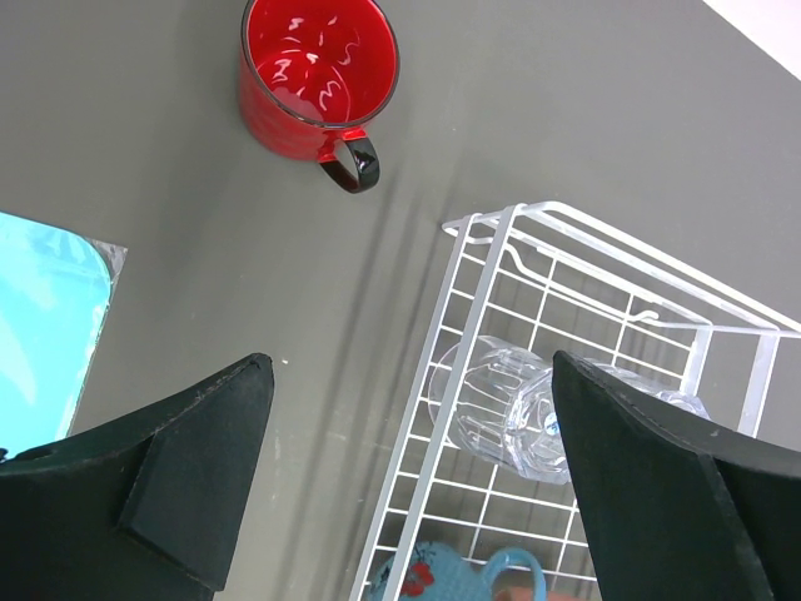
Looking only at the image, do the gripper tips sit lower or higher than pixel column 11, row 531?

In the image, the gripper tips appear higher than pixel column 11, row 531.

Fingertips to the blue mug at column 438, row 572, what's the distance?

Looks like 25.0 cm.

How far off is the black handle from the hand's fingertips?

Roughly 17.6 cm.

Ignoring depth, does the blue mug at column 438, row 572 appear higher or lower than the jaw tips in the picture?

The blue mug at column 438, row 572 is lower in the picture.

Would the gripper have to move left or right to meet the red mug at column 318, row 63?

The answer is left.

